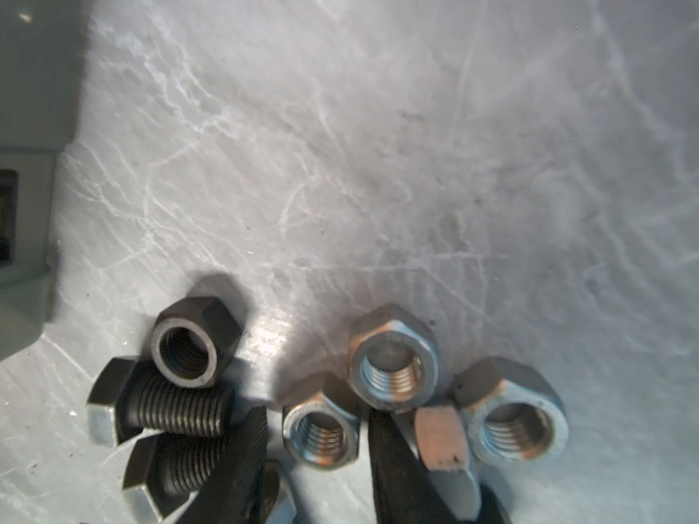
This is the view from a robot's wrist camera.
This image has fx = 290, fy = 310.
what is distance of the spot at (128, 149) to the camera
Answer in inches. 3
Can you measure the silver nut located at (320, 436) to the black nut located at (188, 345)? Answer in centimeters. 5
